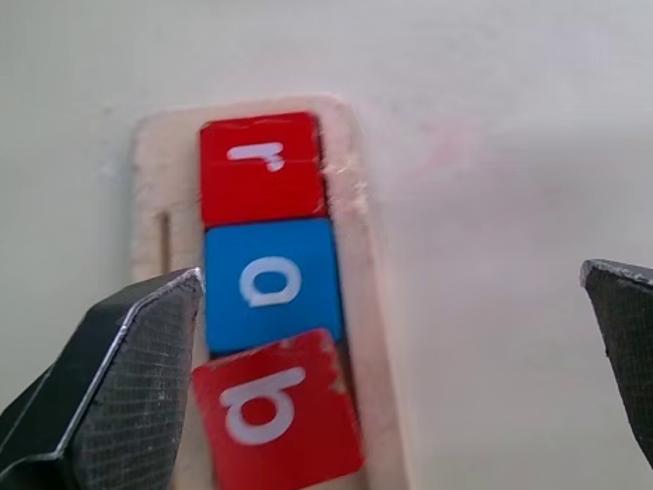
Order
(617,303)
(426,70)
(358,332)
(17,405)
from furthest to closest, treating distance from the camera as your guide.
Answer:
(426,70), (358,332), (617,303), (17,405)

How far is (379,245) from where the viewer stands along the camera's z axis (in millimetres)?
139

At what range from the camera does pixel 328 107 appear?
15.2cm

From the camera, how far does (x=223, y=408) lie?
0.11 m

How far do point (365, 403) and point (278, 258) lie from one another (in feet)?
0.13

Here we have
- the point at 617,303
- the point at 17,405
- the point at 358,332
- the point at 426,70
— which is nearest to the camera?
the point at 17,405

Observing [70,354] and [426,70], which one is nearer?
[70,354]

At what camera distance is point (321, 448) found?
0.11 metres

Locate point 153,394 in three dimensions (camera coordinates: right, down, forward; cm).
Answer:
(-2.3, 2.0, 7.4)

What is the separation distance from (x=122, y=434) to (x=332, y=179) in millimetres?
91

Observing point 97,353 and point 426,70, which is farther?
point 426,70

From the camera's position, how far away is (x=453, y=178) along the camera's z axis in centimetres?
14.4

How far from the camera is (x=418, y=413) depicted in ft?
0.41

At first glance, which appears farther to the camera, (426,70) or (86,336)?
(426,70)

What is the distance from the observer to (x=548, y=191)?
0.459 ft

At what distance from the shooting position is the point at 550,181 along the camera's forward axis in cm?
14.1

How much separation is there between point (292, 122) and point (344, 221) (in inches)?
1.20

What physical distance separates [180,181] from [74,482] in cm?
9.9

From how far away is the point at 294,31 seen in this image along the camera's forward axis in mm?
165

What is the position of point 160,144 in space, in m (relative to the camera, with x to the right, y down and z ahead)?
(-0.044, -0.027, 0.149)

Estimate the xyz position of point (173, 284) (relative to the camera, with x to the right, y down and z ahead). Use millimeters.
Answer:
(-23, 6, 83)

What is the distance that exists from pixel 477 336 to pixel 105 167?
108 mm
